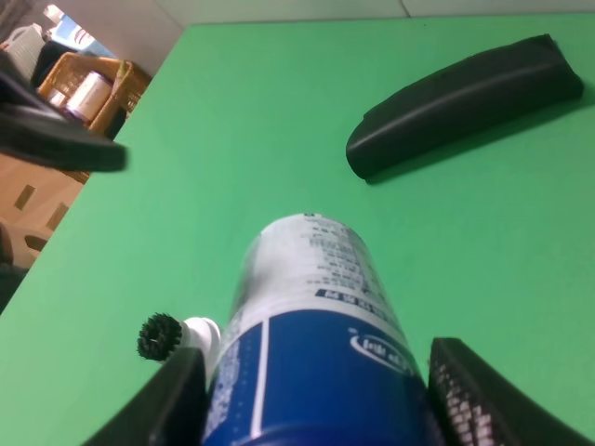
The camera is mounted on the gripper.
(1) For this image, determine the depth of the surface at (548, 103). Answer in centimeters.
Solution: About 42.4 centimeters
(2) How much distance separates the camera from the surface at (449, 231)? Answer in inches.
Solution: About 16.8 inches
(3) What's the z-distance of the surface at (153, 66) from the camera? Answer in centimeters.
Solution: About 105.5 centimeters
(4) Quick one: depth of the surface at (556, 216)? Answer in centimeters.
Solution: About 38.9 centimeters
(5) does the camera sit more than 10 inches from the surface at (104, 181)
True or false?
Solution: True
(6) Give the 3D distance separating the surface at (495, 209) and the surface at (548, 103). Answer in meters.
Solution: About 0.089 meters
